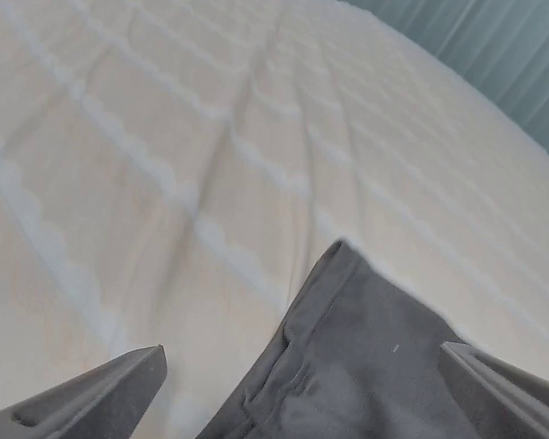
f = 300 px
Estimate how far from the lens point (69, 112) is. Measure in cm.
18.1
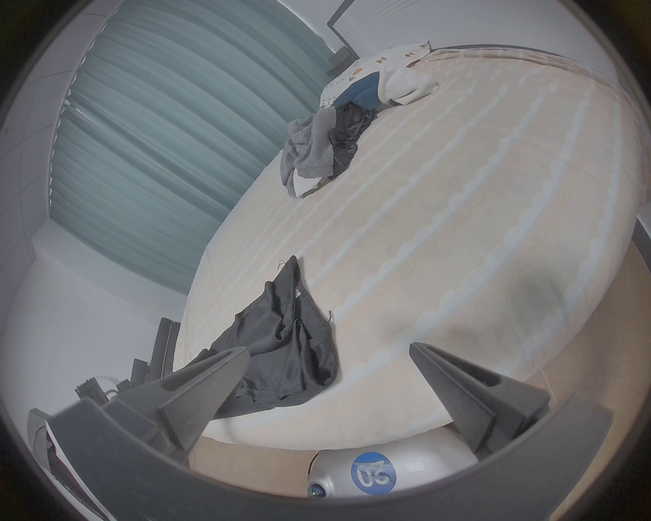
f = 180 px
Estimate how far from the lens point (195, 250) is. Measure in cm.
177.6
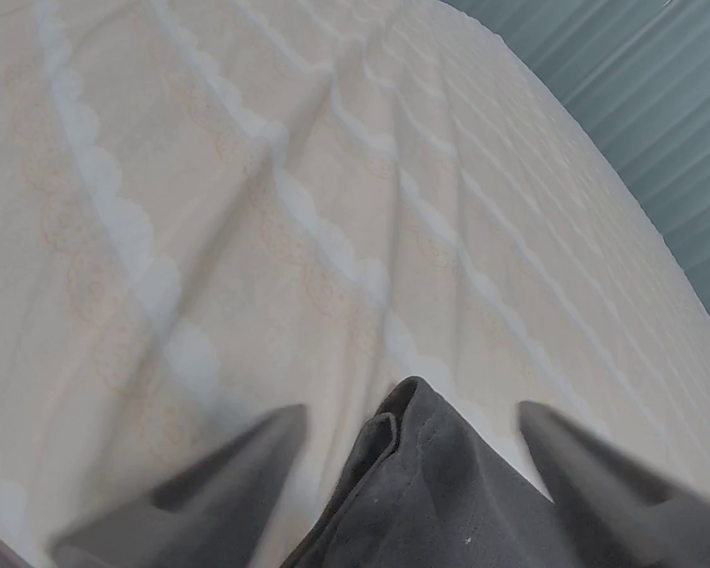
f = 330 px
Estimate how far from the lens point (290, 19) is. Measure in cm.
21.5
